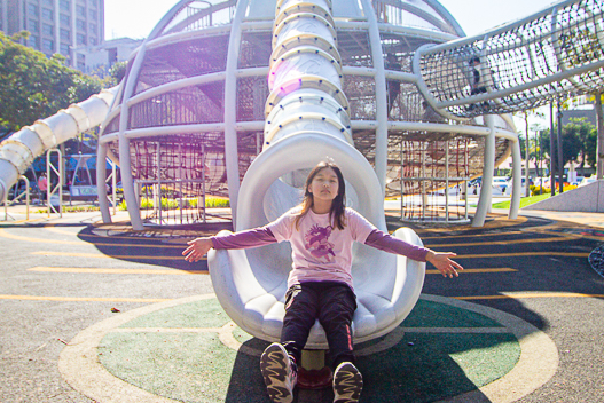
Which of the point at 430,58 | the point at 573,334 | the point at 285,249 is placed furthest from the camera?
the point at 430,58

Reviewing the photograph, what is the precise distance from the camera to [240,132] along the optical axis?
52.2ft

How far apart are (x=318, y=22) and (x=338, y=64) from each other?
3.14 ft

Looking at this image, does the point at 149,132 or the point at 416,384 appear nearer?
the point at 416,384

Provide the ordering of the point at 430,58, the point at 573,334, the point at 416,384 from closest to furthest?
1. the point at 416,384
2. the point at 573,334
3. the point at 430,58

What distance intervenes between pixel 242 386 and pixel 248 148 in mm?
14071

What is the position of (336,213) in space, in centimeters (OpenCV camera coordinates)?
(27, 9, 411)

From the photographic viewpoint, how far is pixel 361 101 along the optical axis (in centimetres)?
1613

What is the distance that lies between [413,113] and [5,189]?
14.9m

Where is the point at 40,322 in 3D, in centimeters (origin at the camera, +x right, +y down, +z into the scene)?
(-276, 128, 588)

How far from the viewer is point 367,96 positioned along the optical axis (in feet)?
52.6

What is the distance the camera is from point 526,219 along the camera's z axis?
2030cm

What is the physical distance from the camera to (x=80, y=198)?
39.0 m

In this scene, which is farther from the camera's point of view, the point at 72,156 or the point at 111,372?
the point at 72,156

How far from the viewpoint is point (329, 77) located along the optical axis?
7.83 metres

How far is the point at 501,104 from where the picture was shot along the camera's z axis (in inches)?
561

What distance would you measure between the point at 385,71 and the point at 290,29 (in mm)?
6293

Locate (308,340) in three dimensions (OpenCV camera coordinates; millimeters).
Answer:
(59, 1041, 4058)

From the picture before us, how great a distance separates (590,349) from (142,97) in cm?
1456

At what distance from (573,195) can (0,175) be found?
23.9 meters

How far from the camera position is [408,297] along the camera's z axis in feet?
14.5

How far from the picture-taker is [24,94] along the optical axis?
39.7 metres

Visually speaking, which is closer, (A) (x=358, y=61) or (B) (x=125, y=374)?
(B) (x=125, y=374)
